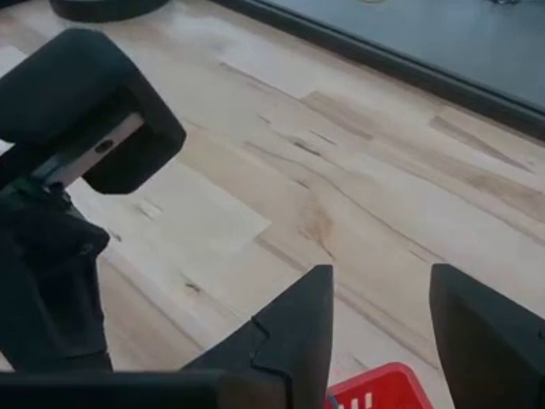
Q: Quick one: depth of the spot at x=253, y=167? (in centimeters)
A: 38.5 centimeters.
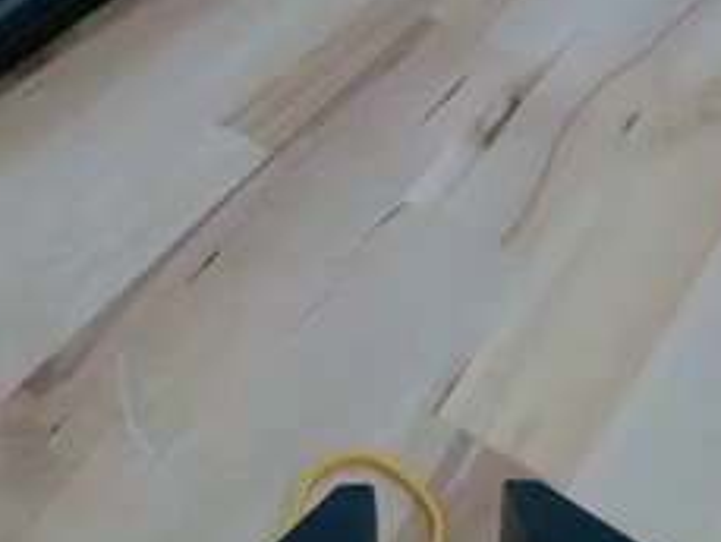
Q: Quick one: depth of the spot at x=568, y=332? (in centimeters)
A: 28.5 centimeters.
